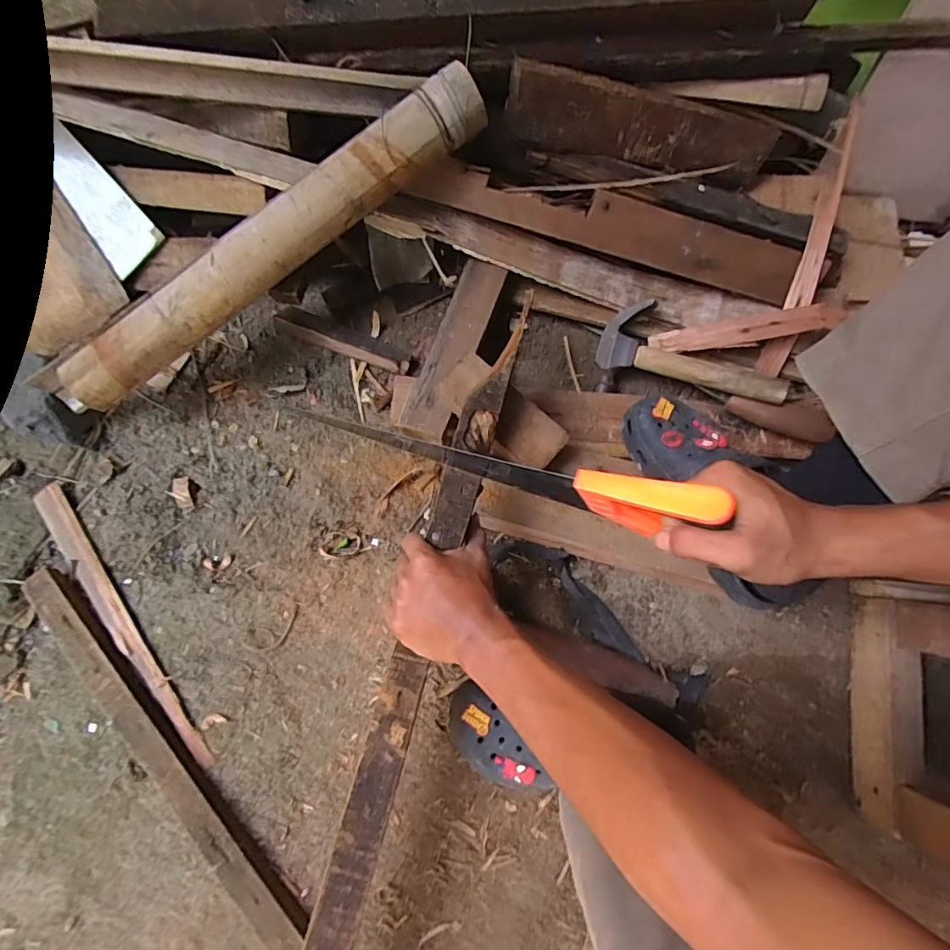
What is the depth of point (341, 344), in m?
0.652
